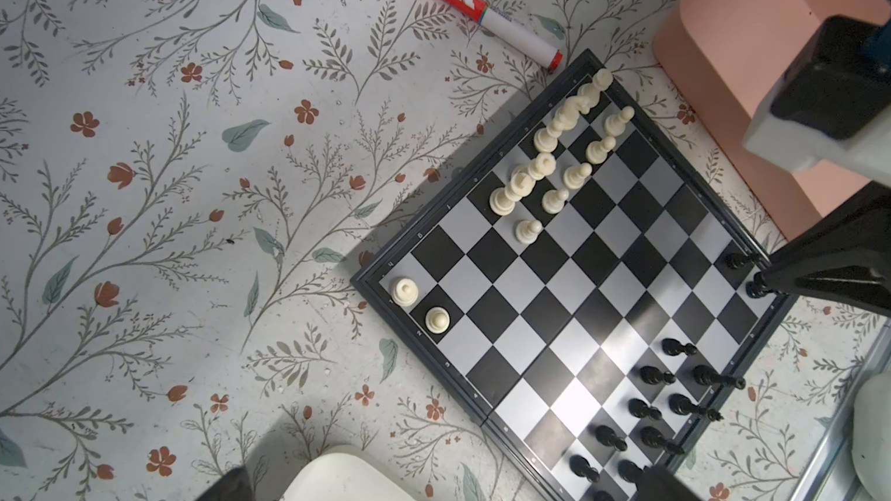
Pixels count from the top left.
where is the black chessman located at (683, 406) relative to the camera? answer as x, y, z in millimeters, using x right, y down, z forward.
(168, 93, 277)
